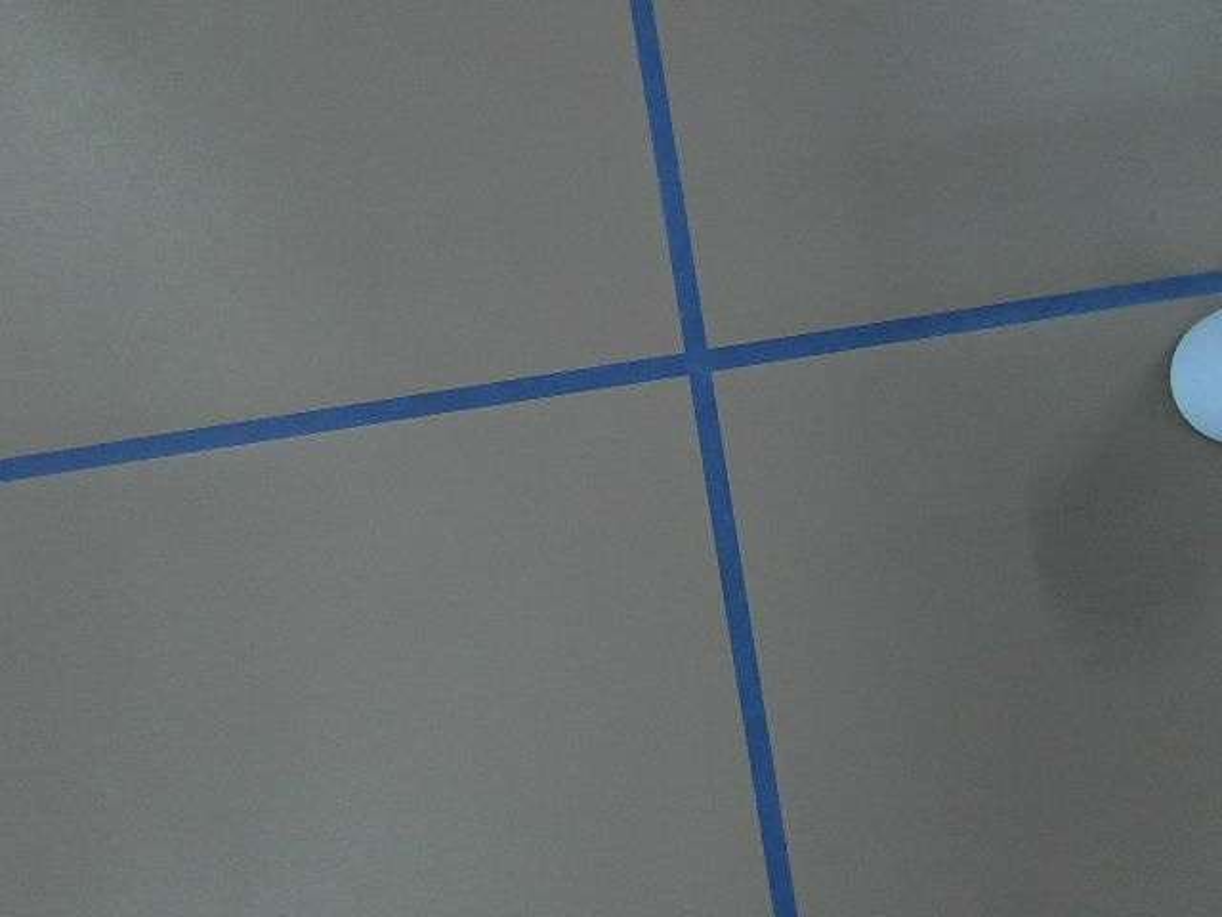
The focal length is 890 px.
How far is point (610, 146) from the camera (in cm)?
39.3
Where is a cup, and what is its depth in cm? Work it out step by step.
Position in the image: (1203, 375)
Edge pixels: (1195, 323), (1195, 430)
Span in pixels = 430 - 323 = 107 px
Actual span: about 4.5 cm
Depth = focal length * actual span / span in pixels = 890 * 4.5 / 107 = 37.4 cm
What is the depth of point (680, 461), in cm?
38.7
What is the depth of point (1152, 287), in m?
0.386
